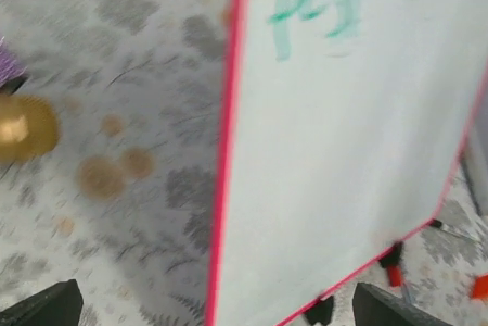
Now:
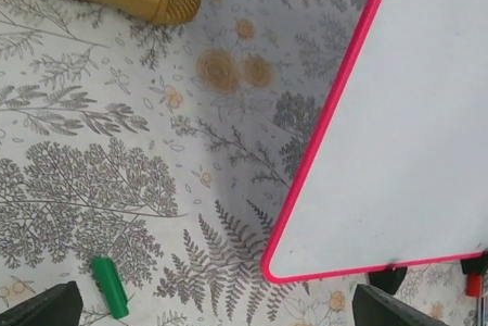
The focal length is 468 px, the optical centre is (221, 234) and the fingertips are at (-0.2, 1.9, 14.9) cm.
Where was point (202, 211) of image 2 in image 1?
[130, 325]
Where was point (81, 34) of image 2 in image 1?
out of view
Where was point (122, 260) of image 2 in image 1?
out of view
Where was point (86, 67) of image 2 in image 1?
out of view
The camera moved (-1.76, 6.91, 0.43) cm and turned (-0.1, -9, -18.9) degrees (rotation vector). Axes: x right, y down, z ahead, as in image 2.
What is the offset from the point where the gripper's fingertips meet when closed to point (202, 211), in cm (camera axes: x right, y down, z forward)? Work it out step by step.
Same point in image 1: (130, 325)
Lens distortion: small
Without the rotation = (130, 325) rotated by (0.1, 9, 18.9) degrees = (180, 300)
Parallax in y = 300 - 211 = 89 px
Pixels from centre = 300 - 234 = 66 px
Depth = (focal length · move down - pixels from centre · move ahead) / parallax = (468 · 6.91 - 66 · 0.43) / 89 = (3233.88 - 28.38) / 89 = 3205.5 / 89 = 36.0 cm
Right of the camera = (x - centre x) · depth / focal length = (202 - 221) · 36.0 / 468 = -1.5 cm
Down from the camera = (y - centre y) · depth / focal length = (211 - 234) · 36.0 / 468 = -1.8 cm
Offset = (right, down, depth) - fingertips = (-1.5, -1.8, 36.0) - (-0.2, 1.9, 14.9) = (-1.3, -3.7, 21.1) cm
Would closing now pinch that exact spot? no
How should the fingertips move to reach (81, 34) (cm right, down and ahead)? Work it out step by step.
Same point in image 1: out of view, so can't triangulate
Depth ≈ 32.9 cm
Right of the camera ≈ -9.9 cm
Down from the camera ≈ -14.2 cm
Offset = (right, down, depth) - fingertips = (-9.9, -14.2, 32.9) - (-0.2, 1.9, 14.9) = (-9.7, -16.1, 18.0) cm
Would closing now pinch that exact spot? no
